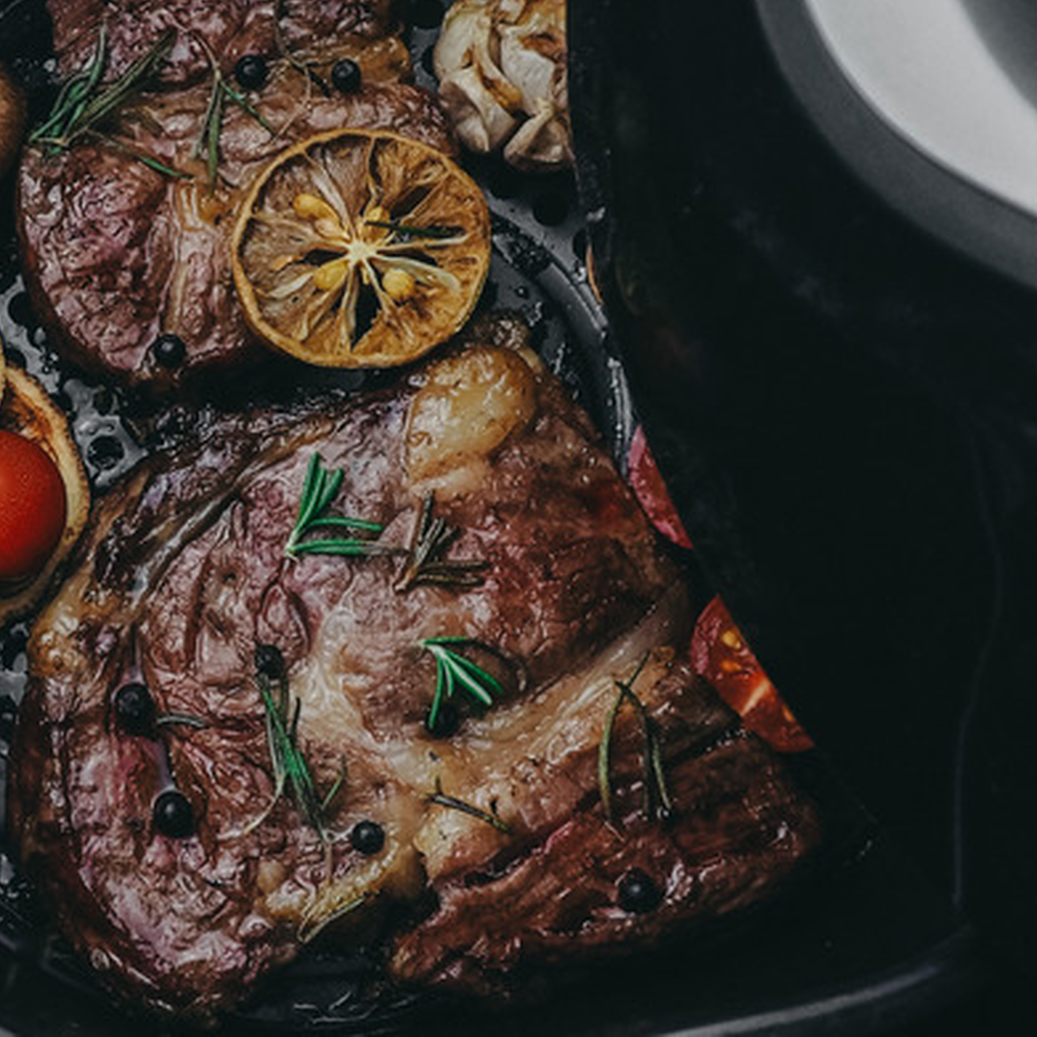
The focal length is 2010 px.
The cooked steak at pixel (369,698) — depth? 0.400 m.
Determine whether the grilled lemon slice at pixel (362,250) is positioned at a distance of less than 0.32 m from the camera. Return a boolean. False
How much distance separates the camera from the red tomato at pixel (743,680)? 0.403 m.
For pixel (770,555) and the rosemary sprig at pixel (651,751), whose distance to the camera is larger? The rosemary sprig at pixel (651,751).
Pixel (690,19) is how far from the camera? 0.250 m.
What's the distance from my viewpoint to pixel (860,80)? 0.238 m.
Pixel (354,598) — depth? 0.402 m.
